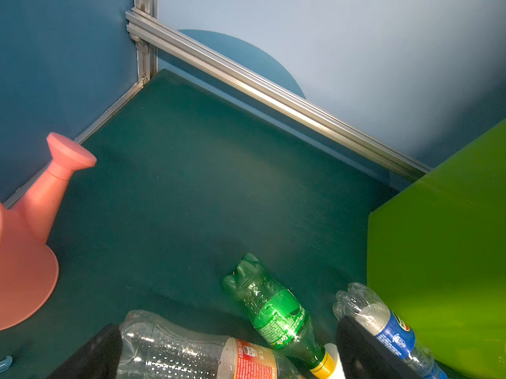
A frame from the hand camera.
**Question:** For someone standing across from the camera and looking straight back at it, is the green bottle at (274, 312) to the left or right of the red-label bottle at (188, 354)?
**Answer:** left

**Question:** If the box drawn around the red-label bottle at (188, 354) is expanded until it covers the green bottle at (274, 312) too, which vertical edge of the box stays where it was, the right or left one?
**Answer:** left

